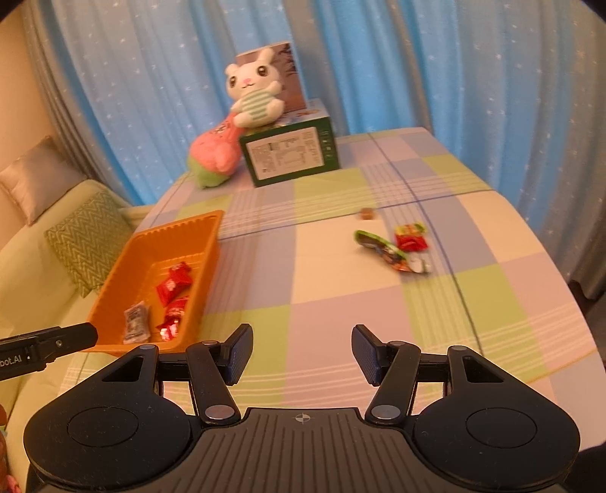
From this vantage point, how far off is point (x=310, y=79) in centimeters? Answer in a sentence.

The camera sees point (x=310, y=79) at a depth of 71 cm.

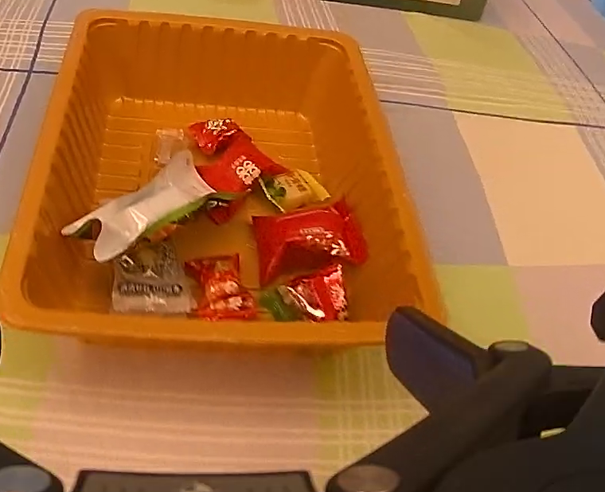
From this vantage point, how far off is point (x=384, y=252) in centimeters? Answer in a sentence.

The camera sees point (x=384, y=252) at a depth of 34 cm.

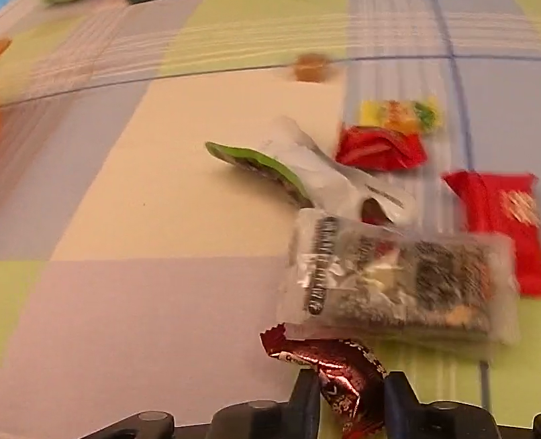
From this vantage point, how far off is point (x=22, y=305) in centimeters? Answer in a sentence.

The camera sees point (x=22, y=305) at a depth of 24 cm.

